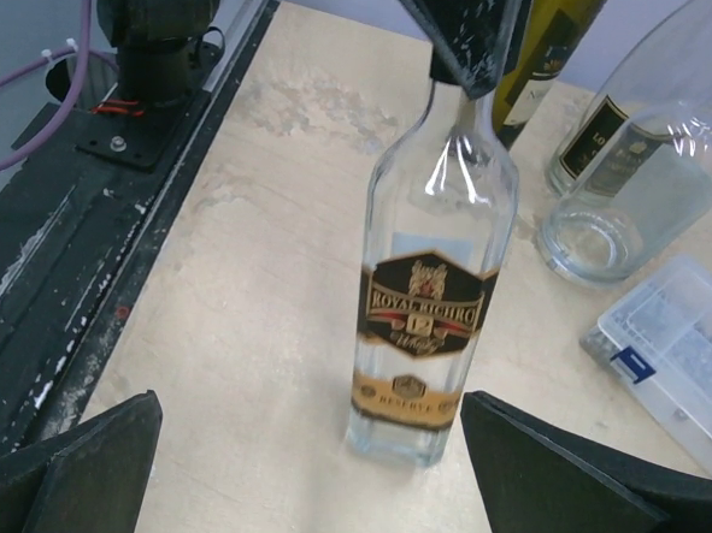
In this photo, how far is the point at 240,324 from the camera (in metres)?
0.390

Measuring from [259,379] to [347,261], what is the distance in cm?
13.3

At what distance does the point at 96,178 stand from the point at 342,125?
0.824 feet

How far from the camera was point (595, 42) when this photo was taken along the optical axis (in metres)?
0.687

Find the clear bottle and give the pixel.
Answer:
[425,283]

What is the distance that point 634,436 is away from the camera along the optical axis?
0.419 m

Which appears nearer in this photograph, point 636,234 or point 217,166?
point 636,234

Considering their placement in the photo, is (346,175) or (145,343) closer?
(145,343)

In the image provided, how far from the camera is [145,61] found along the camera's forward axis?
44.3 cm

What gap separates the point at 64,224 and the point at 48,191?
0.117 ft

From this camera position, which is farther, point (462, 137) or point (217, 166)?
point (217, 166)

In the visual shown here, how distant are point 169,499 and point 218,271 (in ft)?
0.572

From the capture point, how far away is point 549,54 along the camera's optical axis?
0.448 m

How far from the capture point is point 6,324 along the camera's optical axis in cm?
33.8

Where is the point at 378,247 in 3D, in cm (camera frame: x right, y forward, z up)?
(1.0, 23.9, 0.9)

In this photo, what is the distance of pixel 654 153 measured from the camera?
40.3 centimetres

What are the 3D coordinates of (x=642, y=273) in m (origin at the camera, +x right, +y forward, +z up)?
(0.276, 0.525, -0.007)

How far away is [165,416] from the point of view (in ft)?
1.105
